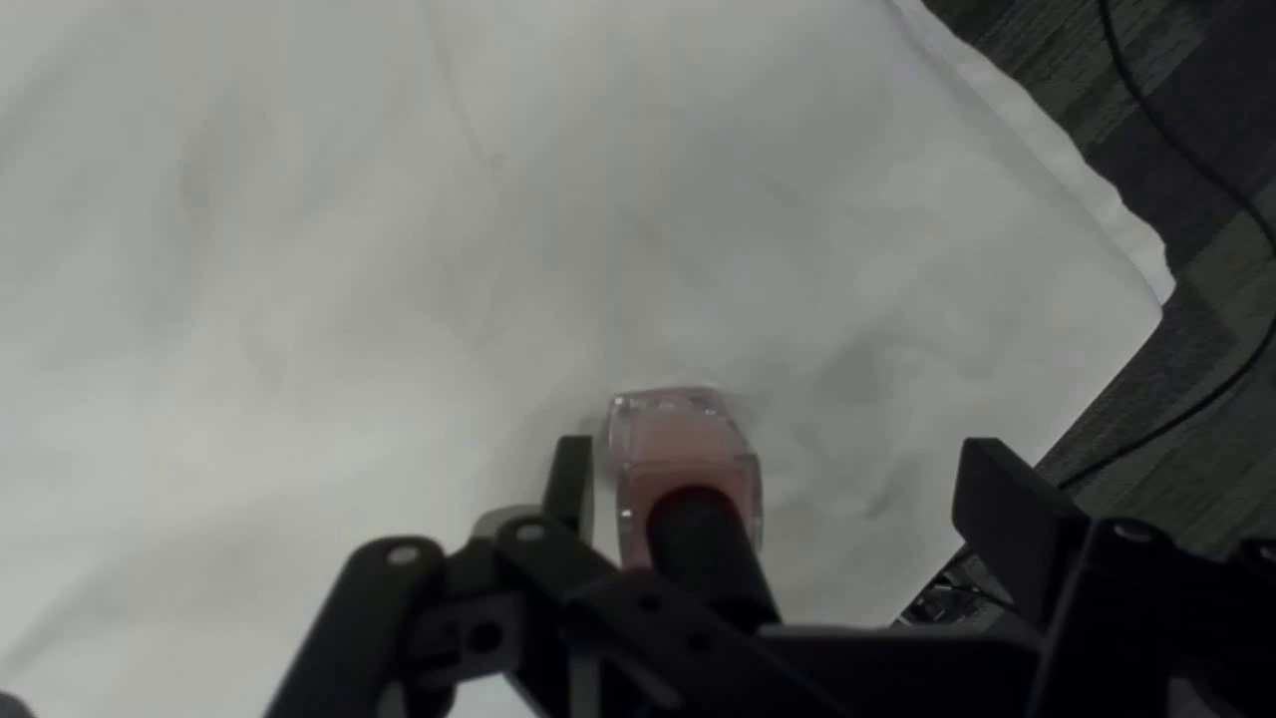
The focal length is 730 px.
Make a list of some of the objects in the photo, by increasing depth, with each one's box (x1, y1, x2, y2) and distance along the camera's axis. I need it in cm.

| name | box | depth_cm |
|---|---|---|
| clear pink plastic bottle | [603, 387, 763, 567] | 15.3 |
| white cloth | [0, 0, 1172, 718] | 16.3 |

